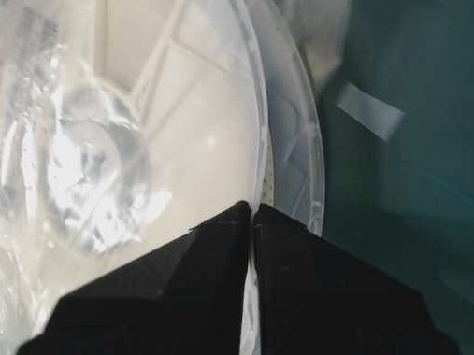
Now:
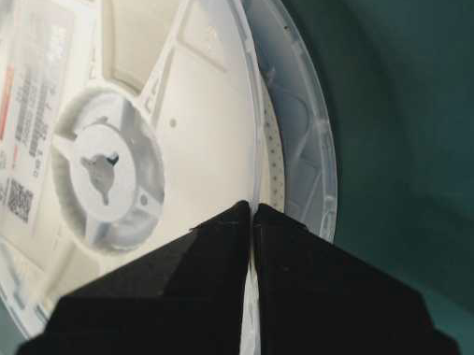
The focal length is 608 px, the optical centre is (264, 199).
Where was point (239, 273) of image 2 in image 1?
on the gripper
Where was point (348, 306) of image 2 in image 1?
on the gripper
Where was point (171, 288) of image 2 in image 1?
on the gripper
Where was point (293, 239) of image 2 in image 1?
on the gripper
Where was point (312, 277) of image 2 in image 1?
on the gripper
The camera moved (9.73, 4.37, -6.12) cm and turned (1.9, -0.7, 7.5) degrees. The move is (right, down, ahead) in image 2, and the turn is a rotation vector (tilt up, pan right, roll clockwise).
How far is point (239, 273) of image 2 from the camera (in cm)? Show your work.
In image 1: it moves with the camera, so can't triangulate
Depth by eye ≈ 12.0 cm
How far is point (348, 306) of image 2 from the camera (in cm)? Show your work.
In image 1: it moves with the camera, so can't triangulate
Depth by eye ≈ 8.2 cm
